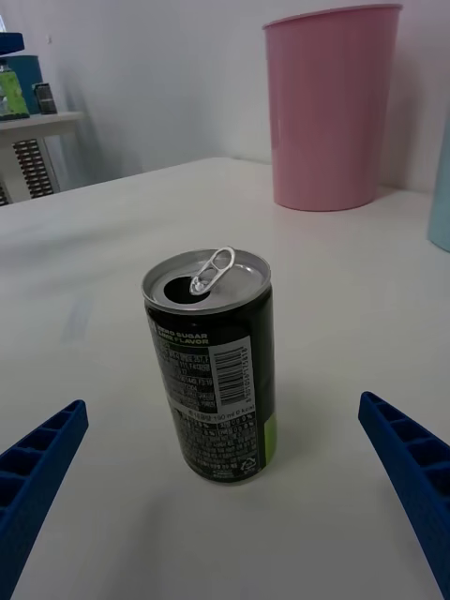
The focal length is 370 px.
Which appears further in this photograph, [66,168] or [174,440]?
[66,168]

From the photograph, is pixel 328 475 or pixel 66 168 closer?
pixel 328 475

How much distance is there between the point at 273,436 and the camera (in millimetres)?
181

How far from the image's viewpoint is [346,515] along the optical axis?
0.161 meters

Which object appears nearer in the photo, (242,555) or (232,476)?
(242,555)

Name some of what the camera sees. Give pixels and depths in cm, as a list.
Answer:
- small aluminum can [214,366]: 13.8 cm
- pink bin [330,105]: 43.6 cm

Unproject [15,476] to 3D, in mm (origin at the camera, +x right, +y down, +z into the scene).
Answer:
(-55, 46, 97)

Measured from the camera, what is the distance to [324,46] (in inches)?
15.91

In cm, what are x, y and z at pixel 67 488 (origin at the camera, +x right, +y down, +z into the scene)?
(-7.8, 9.5, 18.6)

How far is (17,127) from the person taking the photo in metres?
1.244

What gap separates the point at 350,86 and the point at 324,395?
1.243 ft

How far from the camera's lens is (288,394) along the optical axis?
22.6cm

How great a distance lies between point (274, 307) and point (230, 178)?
18.96 inches

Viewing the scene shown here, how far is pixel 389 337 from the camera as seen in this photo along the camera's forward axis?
26.3 centimetres

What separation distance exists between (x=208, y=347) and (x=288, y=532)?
93 mm

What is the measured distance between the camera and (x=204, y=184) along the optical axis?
0.705 meters

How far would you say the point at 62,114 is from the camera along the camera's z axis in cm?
133.7

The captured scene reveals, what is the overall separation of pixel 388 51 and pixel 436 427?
0.433m
